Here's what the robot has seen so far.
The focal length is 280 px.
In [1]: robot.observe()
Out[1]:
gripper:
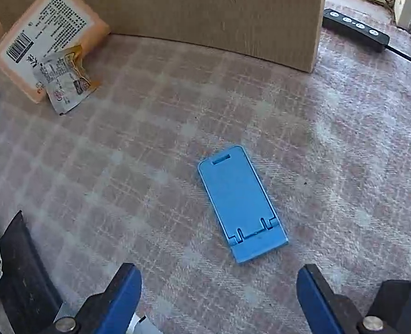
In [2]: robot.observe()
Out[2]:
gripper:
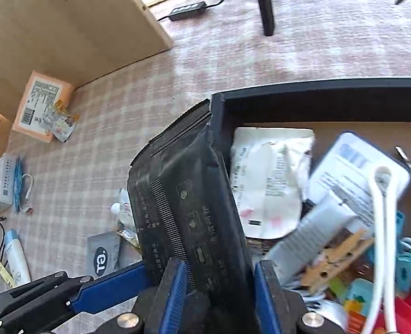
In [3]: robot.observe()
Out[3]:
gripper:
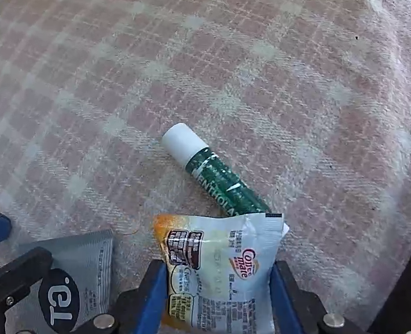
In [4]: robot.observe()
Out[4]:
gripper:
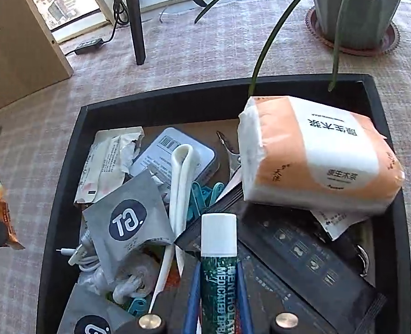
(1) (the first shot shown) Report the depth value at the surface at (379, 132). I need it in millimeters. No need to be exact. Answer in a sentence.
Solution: The camera is separated from the surface at (379, 132) by 180 mm.
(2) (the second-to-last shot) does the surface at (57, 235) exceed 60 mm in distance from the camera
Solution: yep
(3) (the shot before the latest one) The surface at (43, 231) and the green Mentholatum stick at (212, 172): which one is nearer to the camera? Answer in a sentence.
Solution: Comparing how far the surface at (43, 231) and the green Mentholatum stick at (212, 172) are from the camera, the nearer is the green Mentholatum stick at (212, 172).
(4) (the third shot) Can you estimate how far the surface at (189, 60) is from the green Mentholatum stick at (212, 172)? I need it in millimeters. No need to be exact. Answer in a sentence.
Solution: The estimated distance from the surface at (189, 60) to the green Mentholatum stick at (212, 172) is 70 mm.
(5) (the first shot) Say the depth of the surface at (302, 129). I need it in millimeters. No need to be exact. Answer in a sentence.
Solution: The picture puts the surface at (302, 129) at a depth of 195 mm.
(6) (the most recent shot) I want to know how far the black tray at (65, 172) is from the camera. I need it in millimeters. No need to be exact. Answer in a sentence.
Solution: From where the picture was taken, the black tray at (65, 172) is about 276 mm away.
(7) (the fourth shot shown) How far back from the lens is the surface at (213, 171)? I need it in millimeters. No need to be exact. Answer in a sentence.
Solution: The distance between the lens and the surface at (213, 171) is 265 mm.
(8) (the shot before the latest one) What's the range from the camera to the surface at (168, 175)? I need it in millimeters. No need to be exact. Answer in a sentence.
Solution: Seen from the camera, the surface at (168, 175) lies at a depth of 138 mm.
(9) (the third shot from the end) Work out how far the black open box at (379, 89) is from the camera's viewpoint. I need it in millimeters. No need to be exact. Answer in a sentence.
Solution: Seen from the camera, the black open box at (379, 89) lies at a depth of 180 mm.
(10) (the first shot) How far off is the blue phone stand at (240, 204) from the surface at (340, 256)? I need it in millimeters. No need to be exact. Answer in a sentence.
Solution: The 3D distance between the surface at (340, 256) and the blue phone stand at (240, 204) comes to 74 mm.
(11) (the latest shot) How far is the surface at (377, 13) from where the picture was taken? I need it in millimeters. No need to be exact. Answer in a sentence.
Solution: The range from the camera to the surface at (377, 13) is 238 mm.
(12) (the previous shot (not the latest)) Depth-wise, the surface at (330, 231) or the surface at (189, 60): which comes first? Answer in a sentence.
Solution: Of the surface at (330, 231) and the surface at (189, 60), the shallower in depth is the surface at (330, 231).
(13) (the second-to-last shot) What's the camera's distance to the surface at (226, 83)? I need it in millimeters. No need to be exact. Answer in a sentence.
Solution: The picture puts the surface at (226, 83) at a depth of 145 mm.
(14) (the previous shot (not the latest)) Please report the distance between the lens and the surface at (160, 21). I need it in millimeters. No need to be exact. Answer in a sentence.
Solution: The range from the camera to the surface at (160, 21) is 163 mm.
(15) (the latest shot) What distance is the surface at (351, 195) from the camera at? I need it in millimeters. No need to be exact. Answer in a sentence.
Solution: From where the picture was taken, the surface at (351, 195) is about 168 mm away.
